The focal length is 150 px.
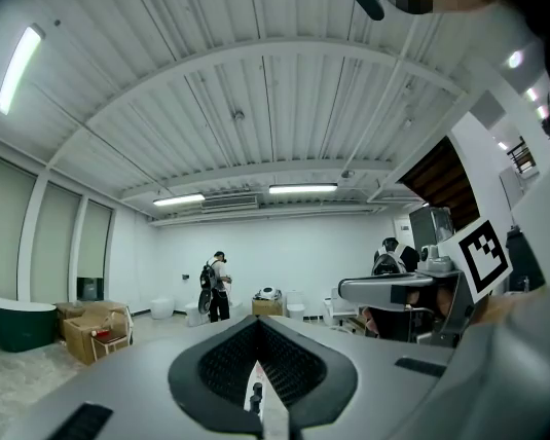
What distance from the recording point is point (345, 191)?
3724 mm

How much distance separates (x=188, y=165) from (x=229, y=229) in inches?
79.30

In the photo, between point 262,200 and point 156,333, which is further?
point 262,200

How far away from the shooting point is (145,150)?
1.815 m

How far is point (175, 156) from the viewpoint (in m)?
2.119

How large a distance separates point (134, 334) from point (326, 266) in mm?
4354

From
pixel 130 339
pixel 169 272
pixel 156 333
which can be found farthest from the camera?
pixel 169 272

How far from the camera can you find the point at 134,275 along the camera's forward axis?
110.93 inches

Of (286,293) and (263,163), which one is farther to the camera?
(286,293)

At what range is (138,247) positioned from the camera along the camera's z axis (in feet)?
10.265

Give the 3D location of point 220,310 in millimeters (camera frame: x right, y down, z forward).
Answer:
(-978, 1669, 2443)

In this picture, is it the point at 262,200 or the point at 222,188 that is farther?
the point at 262,200

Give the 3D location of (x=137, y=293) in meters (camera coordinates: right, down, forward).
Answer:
(-3.468, 1.801, 2.762)

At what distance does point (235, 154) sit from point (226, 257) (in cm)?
250.0

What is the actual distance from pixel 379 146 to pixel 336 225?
7.184ft

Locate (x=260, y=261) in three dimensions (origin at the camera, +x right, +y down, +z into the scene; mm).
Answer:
(-343, 1018, 3692)

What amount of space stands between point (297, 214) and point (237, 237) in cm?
165.0

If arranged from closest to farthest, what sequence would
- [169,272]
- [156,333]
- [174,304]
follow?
[156,333]
[174,304]
[169,272]

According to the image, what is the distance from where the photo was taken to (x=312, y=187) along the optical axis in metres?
2.770

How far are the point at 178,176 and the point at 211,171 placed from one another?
2.269 ft

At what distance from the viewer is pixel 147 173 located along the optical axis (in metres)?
2.296

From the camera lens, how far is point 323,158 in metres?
2.589

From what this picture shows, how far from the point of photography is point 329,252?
3760 millimetres
